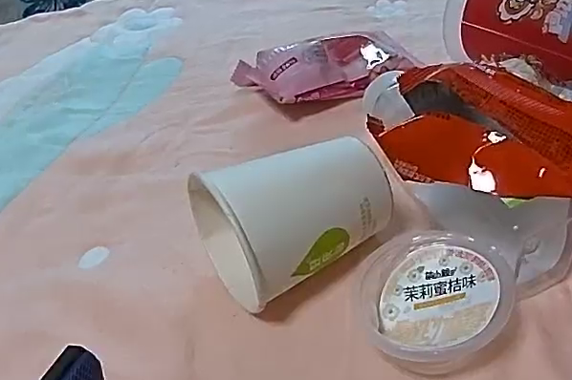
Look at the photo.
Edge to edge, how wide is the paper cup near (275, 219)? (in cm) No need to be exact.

6 centimeters

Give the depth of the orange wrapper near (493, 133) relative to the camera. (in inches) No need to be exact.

10 inches

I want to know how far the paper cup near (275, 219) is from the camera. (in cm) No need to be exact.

26 centimeters

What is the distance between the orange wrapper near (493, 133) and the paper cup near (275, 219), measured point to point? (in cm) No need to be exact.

10 centimeters

